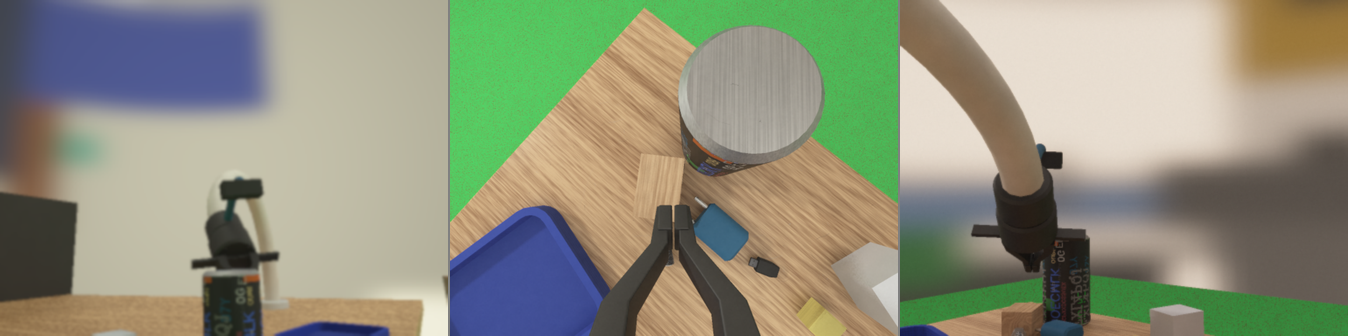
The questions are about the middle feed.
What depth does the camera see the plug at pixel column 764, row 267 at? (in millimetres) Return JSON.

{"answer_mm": 191}

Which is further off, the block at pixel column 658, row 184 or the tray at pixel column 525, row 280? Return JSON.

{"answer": "tray"}

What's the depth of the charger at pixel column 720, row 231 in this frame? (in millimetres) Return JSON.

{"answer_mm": 184}

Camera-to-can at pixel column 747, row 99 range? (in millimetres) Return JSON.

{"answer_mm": 90}

